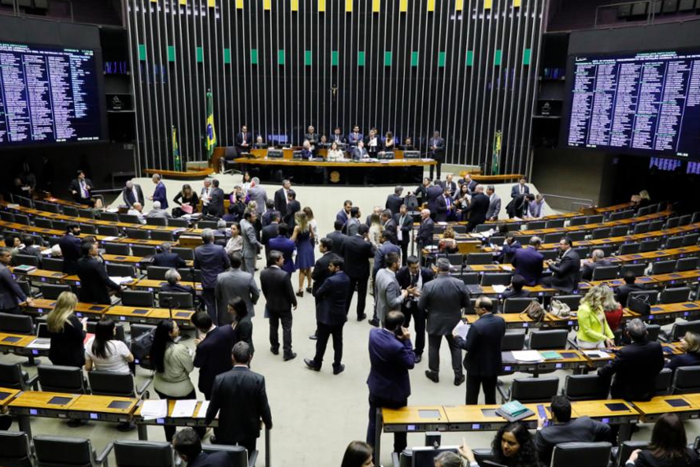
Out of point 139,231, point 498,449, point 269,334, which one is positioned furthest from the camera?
point 139,231

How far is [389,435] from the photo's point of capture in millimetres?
5578

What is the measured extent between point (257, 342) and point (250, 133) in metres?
13.6

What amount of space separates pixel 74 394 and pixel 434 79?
56.4 feet

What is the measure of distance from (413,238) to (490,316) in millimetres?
6072

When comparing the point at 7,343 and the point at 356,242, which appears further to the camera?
the point at 356,242

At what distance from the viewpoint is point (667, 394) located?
5584mm

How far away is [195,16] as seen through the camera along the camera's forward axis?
18.5m

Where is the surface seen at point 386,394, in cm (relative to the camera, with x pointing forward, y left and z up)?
(470, -30, -134)

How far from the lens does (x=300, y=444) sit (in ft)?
17.7

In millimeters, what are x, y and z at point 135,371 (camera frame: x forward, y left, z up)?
(6915, 2651, -1705)

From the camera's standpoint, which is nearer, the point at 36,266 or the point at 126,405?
the point at 126,405

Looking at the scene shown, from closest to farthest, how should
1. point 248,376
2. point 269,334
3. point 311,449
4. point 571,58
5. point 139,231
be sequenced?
point 248,376, point 311,449, point 269,334, point 139,231, point 571,58

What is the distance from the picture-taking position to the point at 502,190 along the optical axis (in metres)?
17.4

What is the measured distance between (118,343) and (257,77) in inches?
630

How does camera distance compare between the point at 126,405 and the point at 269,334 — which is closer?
the point at 126,405

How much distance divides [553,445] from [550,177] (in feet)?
50.9

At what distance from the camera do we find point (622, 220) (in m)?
13.1

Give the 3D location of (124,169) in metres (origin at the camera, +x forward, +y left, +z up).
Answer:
(18.43, 7.45, 2.10)

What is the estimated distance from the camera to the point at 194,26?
18557 millimetres

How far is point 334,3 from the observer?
19.6 m

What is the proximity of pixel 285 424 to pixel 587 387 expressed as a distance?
295cm

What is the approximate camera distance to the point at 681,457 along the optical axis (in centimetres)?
344
